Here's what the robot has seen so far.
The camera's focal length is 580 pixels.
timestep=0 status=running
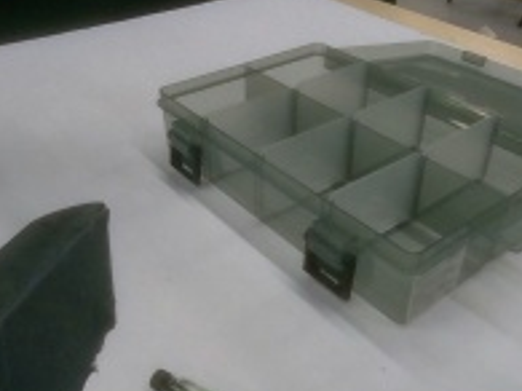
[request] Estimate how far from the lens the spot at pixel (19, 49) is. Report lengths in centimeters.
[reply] The spot at pixel (19, 49) is at a depth of 51.1 cm.
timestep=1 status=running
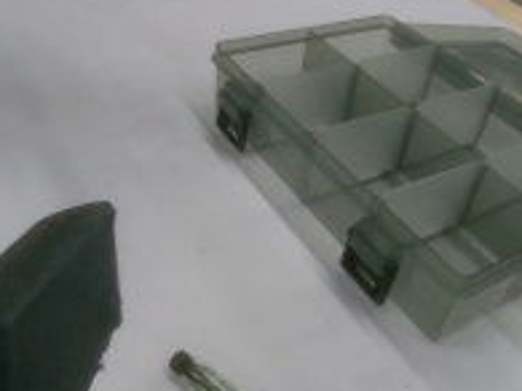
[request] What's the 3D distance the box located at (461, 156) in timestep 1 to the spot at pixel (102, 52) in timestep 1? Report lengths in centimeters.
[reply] In the real scene, the box located at (461, 156) in timestep 1 and the spot at pixel (102, 52) in timestep 1 are separated by 24.7 cm, point to point.
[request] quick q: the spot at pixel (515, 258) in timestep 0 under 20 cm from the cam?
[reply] Nope.
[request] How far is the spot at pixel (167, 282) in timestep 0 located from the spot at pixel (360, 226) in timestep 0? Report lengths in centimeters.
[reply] A straight line from the spot at pixel (167, 282) in timestep 0 to the spot at pixel (360, 226) in timestep 0 would be 9.5 cm long.
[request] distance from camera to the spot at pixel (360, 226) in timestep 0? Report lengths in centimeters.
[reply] From the lens, the spot at pixel (360, 226) in timestep 0 is about 23.4 cm away.
